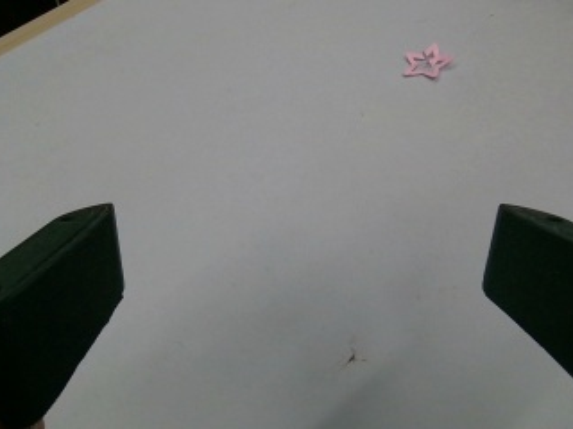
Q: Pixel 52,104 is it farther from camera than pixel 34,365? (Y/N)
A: Y
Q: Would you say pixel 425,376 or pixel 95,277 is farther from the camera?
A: pixel 425,376
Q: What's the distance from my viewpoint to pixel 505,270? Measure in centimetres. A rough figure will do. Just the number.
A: 9
